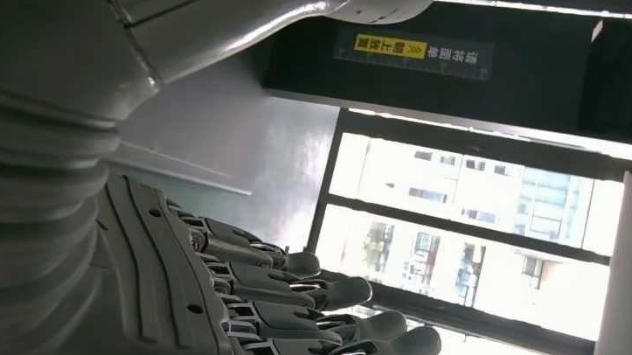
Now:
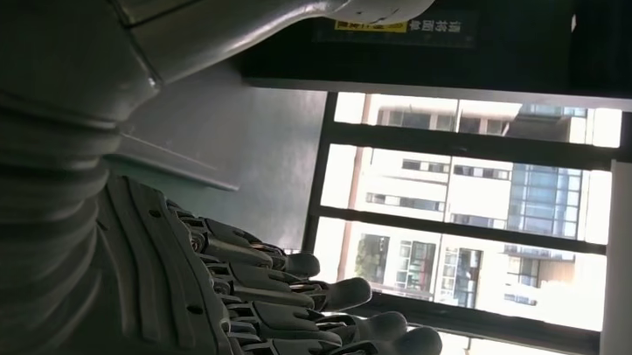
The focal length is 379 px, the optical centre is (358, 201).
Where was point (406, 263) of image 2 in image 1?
[409, 253]
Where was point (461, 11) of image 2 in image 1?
[478, 43]
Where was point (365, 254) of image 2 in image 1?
[370, 240]
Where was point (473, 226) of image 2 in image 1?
[479, 226]
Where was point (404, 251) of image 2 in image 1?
[408, 241]
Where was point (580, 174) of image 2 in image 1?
[593, 180]
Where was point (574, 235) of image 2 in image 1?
[581, 239]
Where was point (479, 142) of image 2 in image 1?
[493, 142]
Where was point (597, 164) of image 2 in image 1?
[610, 175]
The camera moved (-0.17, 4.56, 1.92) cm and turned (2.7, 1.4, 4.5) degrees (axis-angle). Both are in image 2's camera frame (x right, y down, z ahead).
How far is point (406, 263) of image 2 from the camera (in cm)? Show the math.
Match in image 1: (409, 253)
Lens distortion: small
Without the rotation = (409, 253) rotated by (-2.7, -1.4, -4.5) degrees = (405, 267)
Shift in y = 267 - 263 = 4 px, too small to triangulate
Depth ≈ 219.2 cm
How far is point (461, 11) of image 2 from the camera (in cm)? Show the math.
Match in image 1: (478, 43)
Lens distortion: small
Without the rotation = (478, 43) rotated by (-2.7, -1.4, -4.5) degrees = (454, 56)
Shift in y = 56 - 11 = 45 px
Pixels from centre = 56 - 201 = -145 px
Depth = (focal length · move down - pixels from centre · move ahead) / shift = (379 · 4.56 - (-145) · 1.92) / 45 = (1728.24 - (-278.4)) / 45 = 2006.64 / 45 = 44.6 cm
